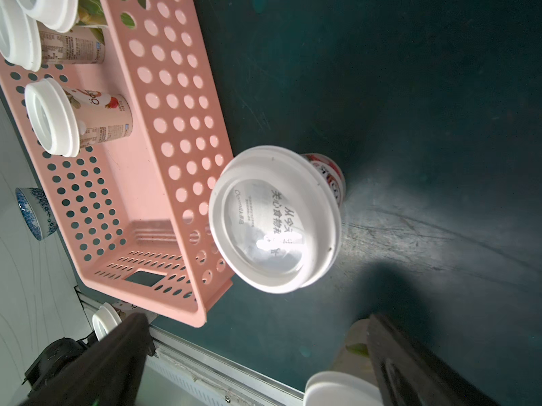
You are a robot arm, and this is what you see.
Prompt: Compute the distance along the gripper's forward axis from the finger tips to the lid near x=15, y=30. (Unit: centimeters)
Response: 18.5cm along the approach axis.

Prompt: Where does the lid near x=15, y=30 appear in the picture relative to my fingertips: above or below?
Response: In the picture, the lid near x=15, y=30 is above the fingertips.

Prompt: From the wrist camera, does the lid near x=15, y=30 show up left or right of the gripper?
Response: It's left for the lid near x=15, y=30.

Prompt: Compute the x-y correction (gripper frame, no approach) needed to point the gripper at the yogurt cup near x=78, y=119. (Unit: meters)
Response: Move 0.179m left and 0.052m up.

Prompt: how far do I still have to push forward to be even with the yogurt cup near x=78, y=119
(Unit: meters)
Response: I'd say 0.175m.

